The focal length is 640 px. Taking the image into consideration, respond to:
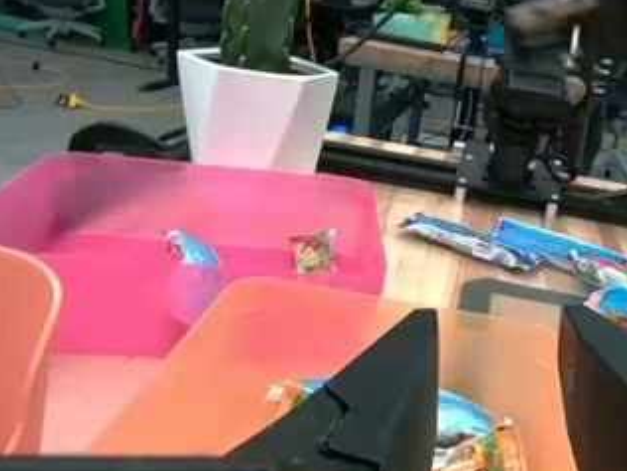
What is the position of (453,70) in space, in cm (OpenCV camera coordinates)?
(43.8, -51.7, 196.6)

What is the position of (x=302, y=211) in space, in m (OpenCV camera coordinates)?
(-0.007, -0.020, 0.562)

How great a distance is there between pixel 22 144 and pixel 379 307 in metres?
3.739

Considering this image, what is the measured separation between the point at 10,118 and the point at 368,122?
256.2 cm

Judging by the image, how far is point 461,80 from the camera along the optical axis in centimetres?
195.2

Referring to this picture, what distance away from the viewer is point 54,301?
24.3 cm

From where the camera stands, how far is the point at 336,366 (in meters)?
0.381

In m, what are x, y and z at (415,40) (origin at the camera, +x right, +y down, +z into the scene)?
(0.358, -0.679, 2.211)

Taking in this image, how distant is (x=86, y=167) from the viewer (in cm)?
55.9

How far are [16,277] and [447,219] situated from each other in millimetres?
475

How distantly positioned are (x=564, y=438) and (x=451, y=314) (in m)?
0.095

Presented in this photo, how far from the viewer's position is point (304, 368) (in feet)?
1.273

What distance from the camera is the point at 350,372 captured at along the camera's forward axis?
80 mm

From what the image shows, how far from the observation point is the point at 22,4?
19.275 ft

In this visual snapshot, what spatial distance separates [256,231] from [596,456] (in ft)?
1.630

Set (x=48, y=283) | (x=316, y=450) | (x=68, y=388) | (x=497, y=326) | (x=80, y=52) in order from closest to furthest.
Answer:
1. (x=316, y=450)
2. (x=48, y=283)
3. (x=497, y=326)
4. (x=68, y=388)
5. (x=80, y=52)

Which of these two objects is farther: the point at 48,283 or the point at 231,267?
the point at 231,267

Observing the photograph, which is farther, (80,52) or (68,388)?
(80,52)

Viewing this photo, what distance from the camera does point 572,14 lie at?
34.6cm

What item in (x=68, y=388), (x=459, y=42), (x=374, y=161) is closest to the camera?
(x=68, y=388)

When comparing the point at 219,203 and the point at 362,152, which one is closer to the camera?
the point at 219,203

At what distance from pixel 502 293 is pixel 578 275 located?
93 millimetres

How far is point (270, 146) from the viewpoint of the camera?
59.4 cm
